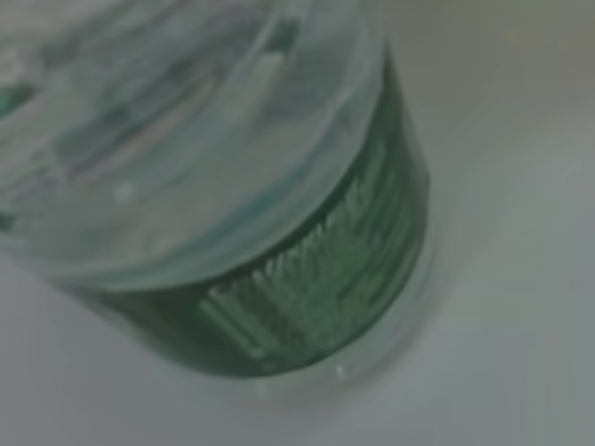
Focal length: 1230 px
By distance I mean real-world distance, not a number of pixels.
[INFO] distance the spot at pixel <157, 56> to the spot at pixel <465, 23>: 13 centimeters
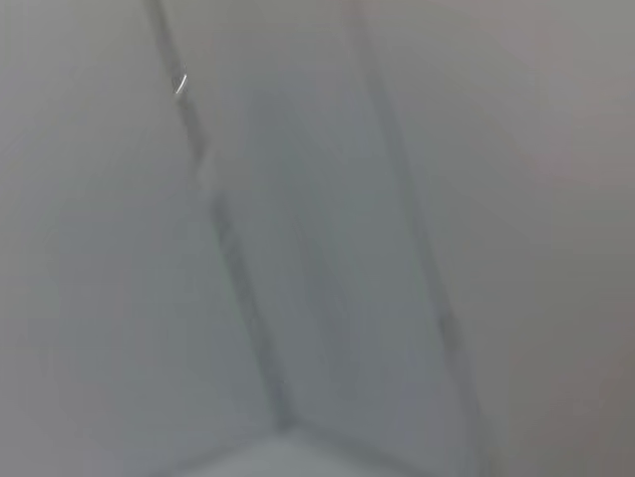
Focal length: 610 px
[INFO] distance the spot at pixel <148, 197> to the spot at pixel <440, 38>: 50 centimeters
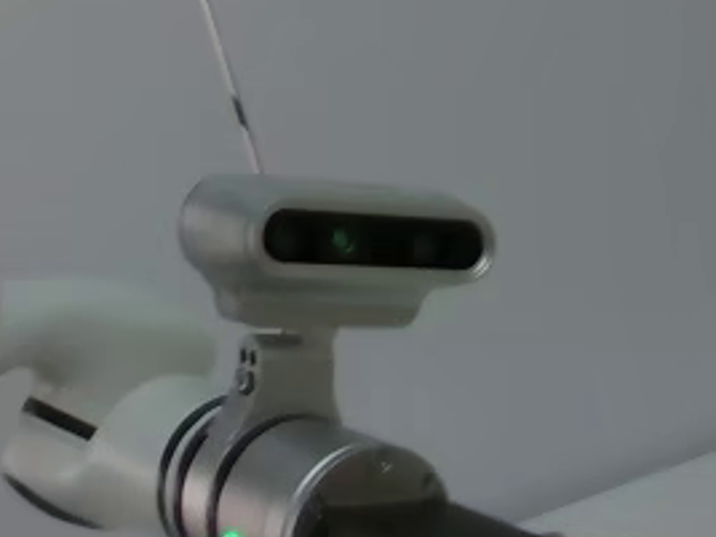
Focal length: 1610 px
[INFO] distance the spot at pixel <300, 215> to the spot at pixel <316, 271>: 2 centimeters
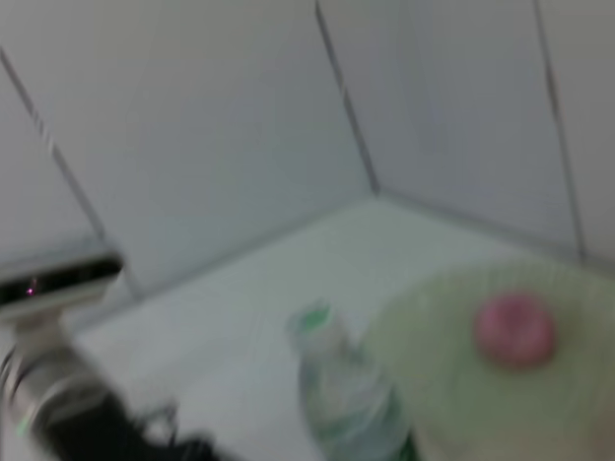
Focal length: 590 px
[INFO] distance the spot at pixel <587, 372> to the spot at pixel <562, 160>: 19 centimeters
